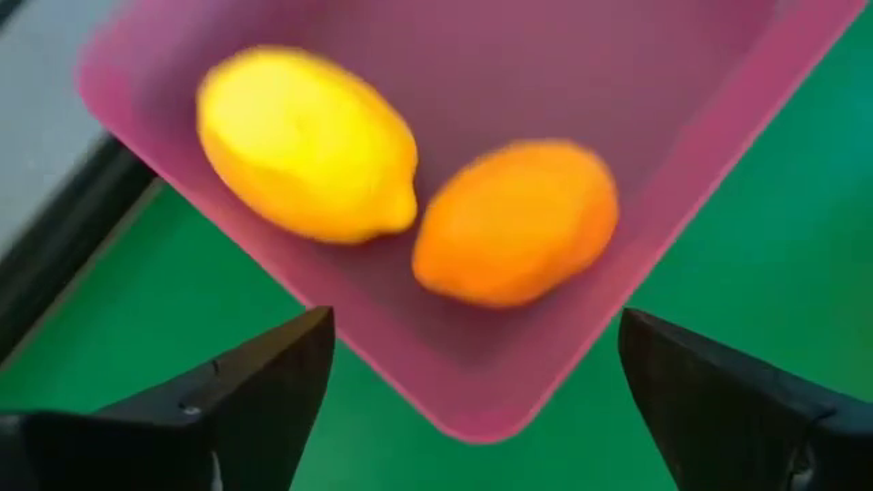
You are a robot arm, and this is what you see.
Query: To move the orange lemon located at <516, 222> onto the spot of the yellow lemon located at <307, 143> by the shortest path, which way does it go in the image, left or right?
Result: Left
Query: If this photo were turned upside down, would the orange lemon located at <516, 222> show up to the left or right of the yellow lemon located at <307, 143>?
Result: Left
